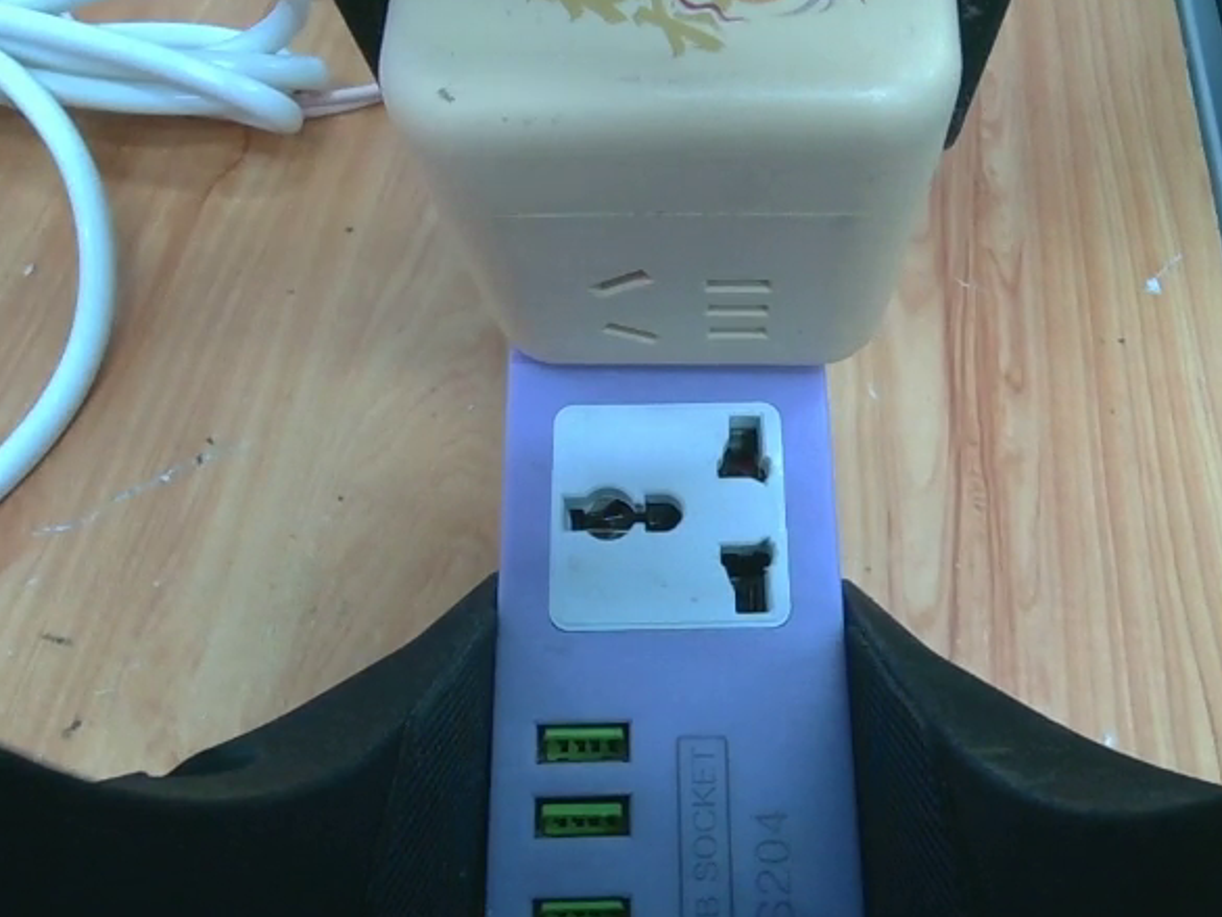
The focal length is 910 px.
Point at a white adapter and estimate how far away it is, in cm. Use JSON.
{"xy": [671, 124], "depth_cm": 8.2}
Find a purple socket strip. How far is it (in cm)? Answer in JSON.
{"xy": [725, 872], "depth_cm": 11.5}
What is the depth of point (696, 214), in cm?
9.4
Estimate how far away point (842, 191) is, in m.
0.090
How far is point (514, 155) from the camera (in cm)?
8.6
